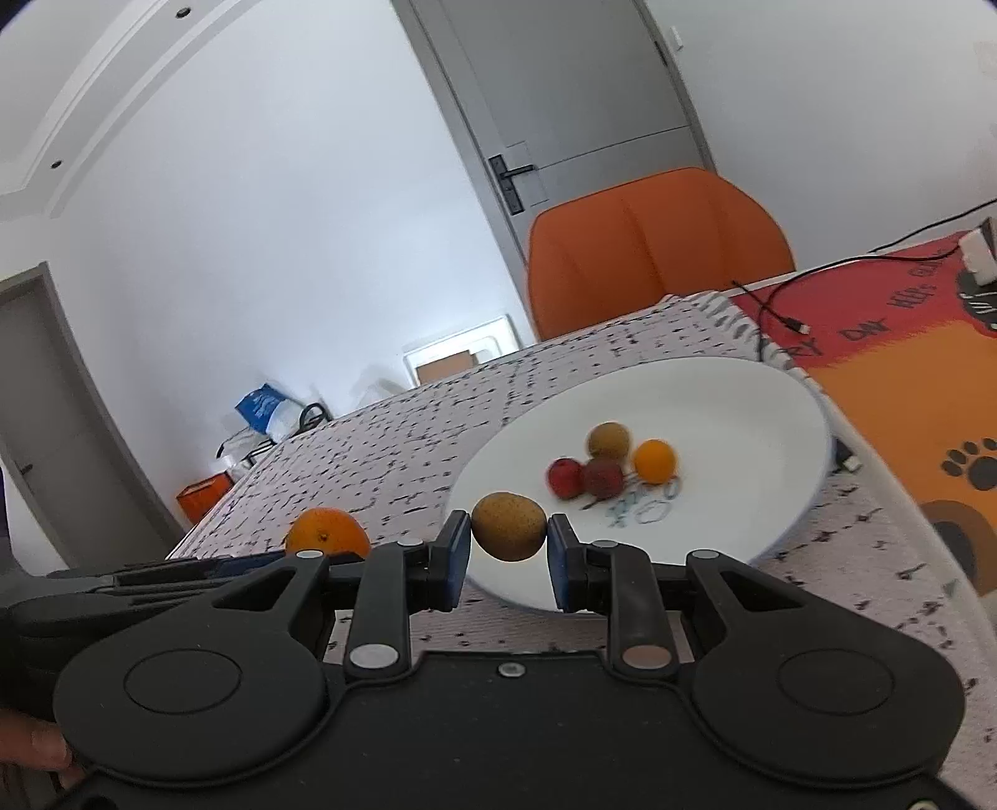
Prompt: What's the grasp width for the small orange fruit @ <655, 462>? Use centimetres. Number only.
Response: 2.5

Prompt: Give the 3D distance separating the white plate @ <749, 434> and the small orange fruit @ <655, 462>. Use centimetres. Number only.
Response: 5.7

